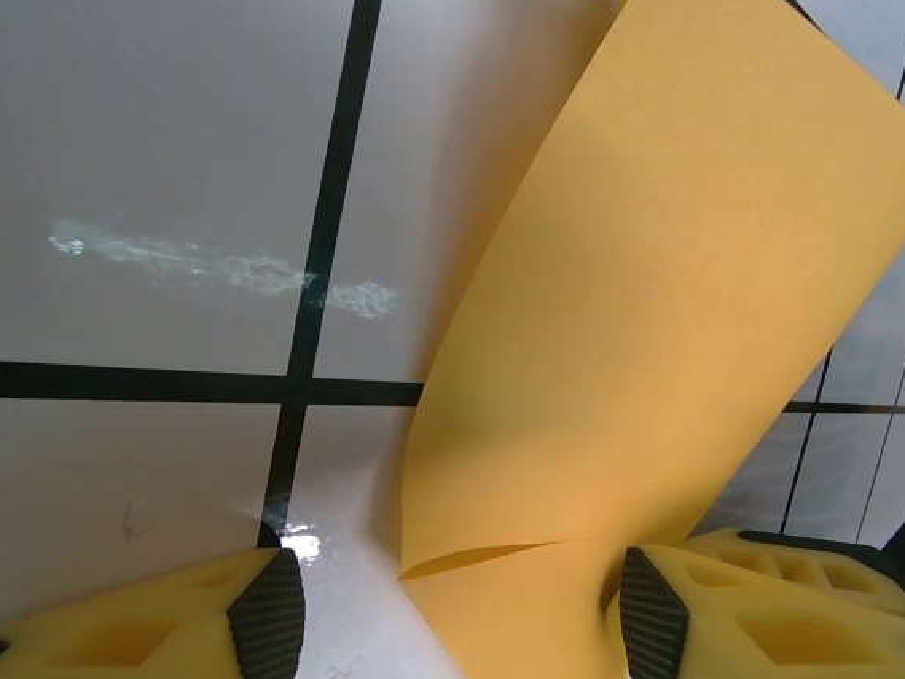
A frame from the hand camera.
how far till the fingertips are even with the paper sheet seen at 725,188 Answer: 4.2 centimetres
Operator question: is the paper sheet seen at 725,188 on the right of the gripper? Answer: Yes
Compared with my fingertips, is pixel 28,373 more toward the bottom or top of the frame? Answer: Top
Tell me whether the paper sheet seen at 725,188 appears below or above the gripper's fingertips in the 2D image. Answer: Above
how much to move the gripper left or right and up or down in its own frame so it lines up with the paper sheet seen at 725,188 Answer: 4.6 centimetres to the right, 4.8 centimetres up
